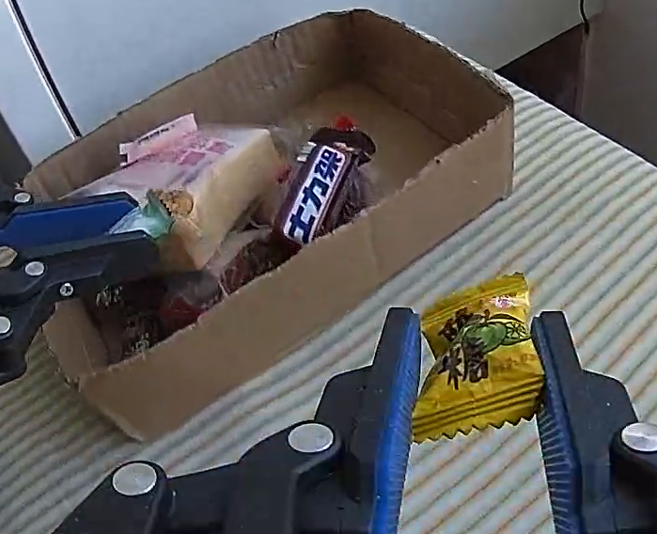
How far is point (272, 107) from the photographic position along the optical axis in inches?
15.18

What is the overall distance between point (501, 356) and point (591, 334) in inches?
6.88

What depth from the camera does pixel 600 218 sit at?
0.944ft

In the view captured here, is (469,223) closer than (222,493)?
No

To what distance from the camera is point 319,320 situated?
28.1 cm

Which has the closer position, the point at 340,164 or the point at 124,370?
the point at 124,370

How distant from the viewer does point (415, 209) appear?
0.878ft

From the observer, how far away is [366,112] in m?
0.378

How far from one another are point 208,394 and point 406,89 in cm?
22.7

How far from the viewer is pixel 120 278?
201 millimetres

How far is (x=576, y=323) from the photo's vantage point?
0.257m

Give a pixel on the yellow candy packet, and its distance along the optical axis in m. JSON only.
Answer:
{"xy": [475, 369], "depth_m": 0.105}

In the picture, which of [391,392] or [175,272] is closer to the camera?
[391,392]

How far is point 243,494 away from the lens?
0.072 metres

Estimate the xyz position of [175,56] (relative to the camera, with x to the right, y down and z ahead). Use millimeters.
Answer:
(-119, -148, 398)

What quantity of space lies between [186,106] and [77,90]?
92 mm

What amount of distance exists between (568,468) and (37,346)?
0.323m

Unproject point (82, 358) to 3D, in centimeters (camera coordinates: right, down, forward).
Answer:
(-12.3, 4.7, 26.6)
